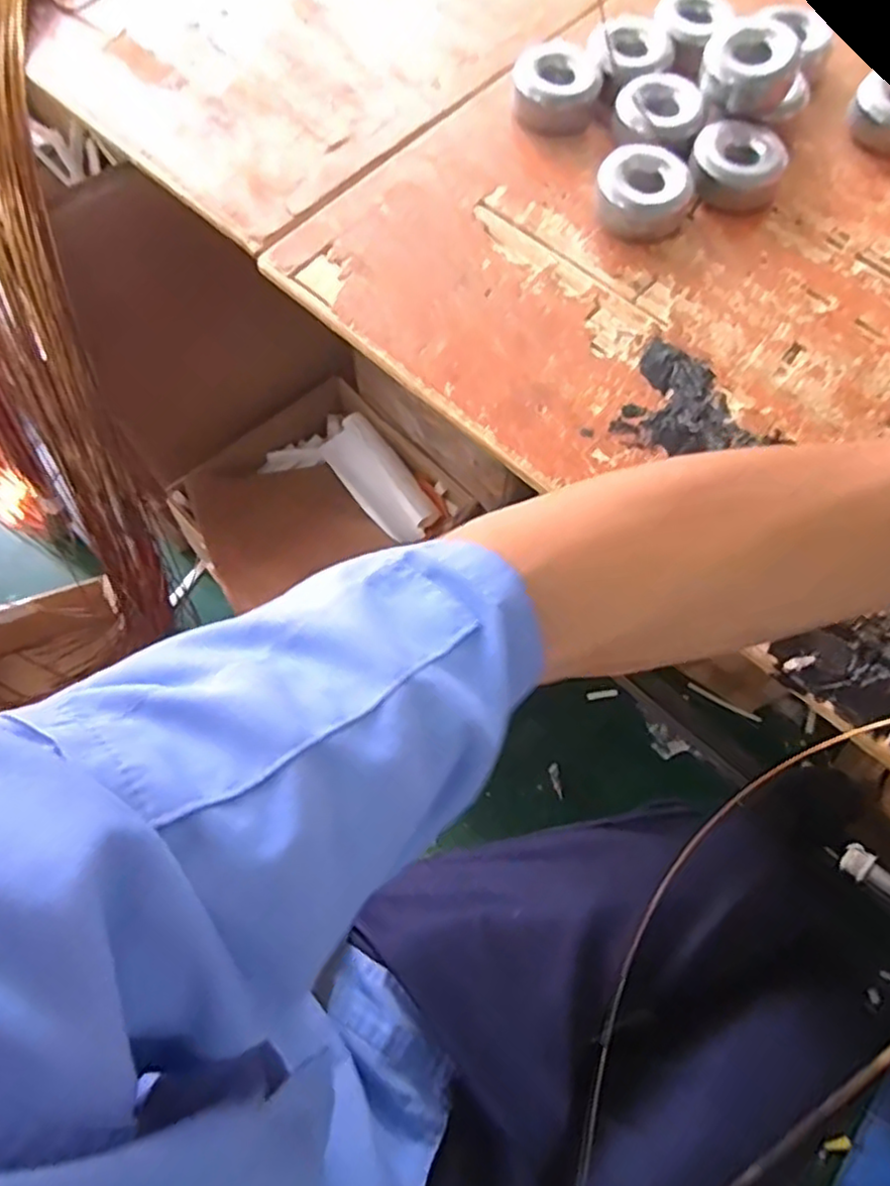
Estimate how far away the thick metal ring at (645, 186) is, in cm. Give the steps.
Endpoints: (595, 192), (695, 192)
Actual span ≈ 7.8 cm
Span in pixels = 695 - 595 = 100 px
Focal length ≈ 700 px
Distance = focal length × actual span / span in pixels = 700 × 7.8 / 100 = 54.6 cm
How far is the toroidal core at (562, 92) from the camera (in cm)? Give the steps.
Endpoints: (557, 38), (557, 136)
Actual span ≈ 8.3 cm
Span in pixels = 136 - 38 = 98 px
Distance = focal length × actual span / span in pixels = 700 × 8.3 / 98 = 59.3 cm
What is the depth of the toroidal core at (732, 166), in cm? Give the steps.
Endpoints: (688, 163), (788, 163)
Actual span ≈ 8.1 cm
Span in pixels = 788 - 688 = 100 px
Distance = focal length × actual span / span in pixels = 700 × 8.1 / 100 = 56.7 cm
